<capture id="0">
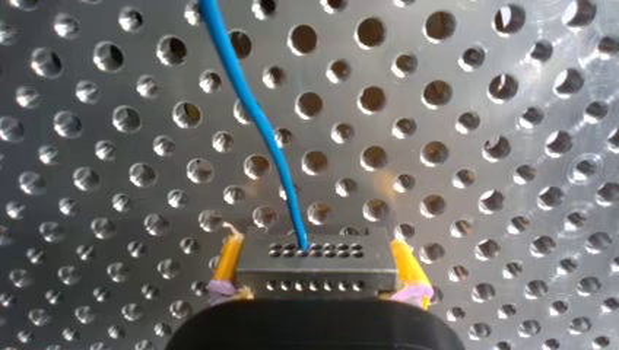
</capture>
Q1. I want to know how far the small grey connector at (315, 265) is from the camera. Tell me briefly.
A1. 11.2 cm, roughly.

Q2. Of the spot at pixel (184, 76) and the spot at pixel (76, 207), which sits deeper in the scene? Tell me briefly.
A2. I'd go with the spot at pixel (76, 207).

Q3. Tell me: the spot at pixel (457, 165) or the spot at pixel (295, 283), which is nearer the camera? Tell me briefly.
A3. The spot at pixel (295, 283), by the look of it.

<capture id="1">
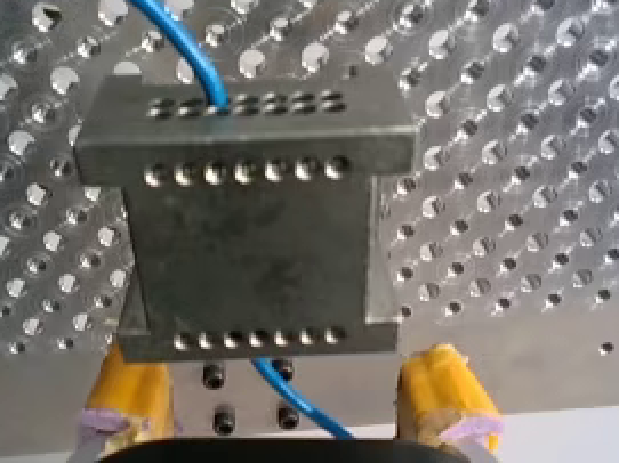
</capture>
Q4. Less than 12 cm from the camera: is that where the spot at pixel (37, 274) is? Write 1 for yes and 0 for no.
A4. 0

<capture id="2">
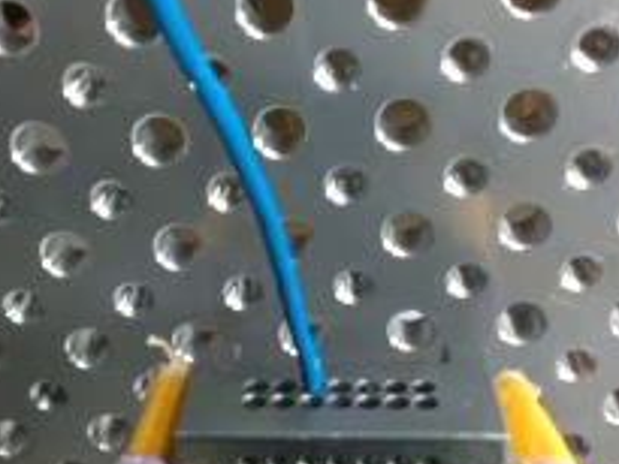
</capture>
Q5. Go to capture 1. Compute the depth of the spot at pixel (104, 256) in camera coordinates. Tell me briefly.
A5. 25.6 cm, roughly.

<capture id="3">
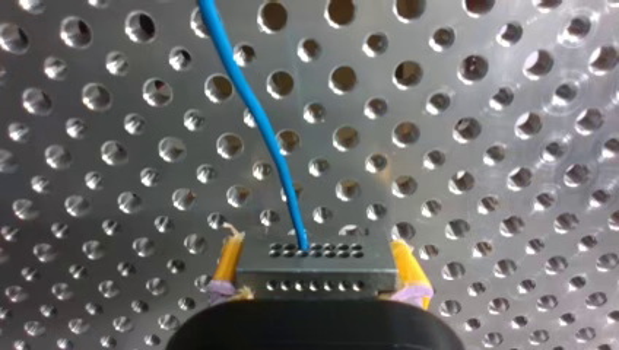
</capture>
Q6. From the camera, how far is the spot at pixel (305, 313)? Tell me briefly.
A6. It's roughly 7.2 cm from the lens.

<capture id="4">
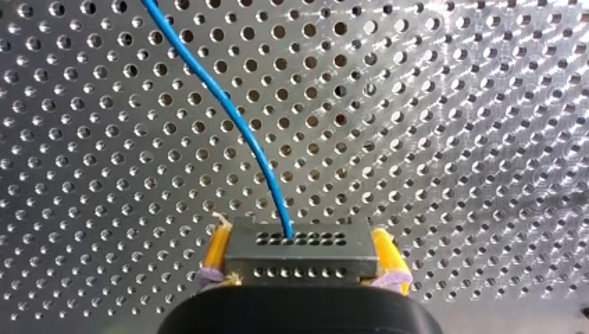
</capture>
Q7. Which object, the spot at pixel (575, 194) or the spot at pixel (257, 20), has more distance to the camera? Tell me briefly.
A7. I think the spot at pixel (575, 194).

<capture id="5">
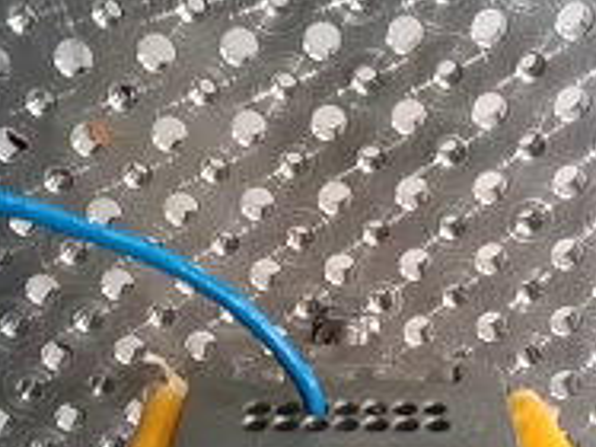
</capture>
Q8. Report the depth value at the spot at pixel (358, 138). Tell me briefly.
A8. Depth: 24.1 cm.

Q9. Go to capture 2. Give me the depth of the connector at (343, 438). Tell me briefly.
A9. 10.6 cm.

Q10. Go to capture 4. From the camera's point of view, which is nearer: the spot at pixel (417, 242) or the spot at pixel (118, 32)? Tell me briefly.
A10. The spot at pixel (118, 32), I think.

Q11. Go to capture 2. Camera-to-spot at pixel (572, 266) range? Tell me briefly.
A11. 16.2 cm from the camera.

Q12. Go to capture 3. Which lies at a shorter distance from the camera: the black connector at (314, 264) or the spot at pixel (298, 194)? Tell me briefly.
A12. the black connector at (314, 264)

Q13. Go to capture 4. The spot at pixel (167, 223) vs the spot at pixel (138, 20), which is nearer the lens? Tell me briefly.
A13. It looks like the spot at pixel (138, 20) is nearer.

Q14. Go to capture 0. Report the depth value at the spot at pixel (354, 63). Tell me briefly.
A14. Its depth is about 13.5 cm.

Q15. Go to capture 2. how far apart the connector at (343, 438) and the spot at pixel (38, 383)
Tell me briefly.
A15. That's roughly 8.9 cm.

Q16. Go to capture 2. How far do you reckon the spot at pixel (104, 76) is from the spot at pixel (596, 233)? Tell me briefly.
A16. Straight line: 8.6 cm.

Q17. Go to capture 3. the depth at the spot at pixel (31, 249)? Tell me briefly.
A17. 17.4 cm from the camera.

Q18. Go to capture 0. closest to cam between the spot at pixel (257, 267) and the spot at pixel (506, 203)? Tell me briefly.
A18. The spot at pixel (257, 267) is the nearer one.

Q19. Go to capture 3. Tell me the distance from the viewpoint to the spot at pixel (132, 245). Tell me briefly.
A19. About 17.2 cm from the camera.

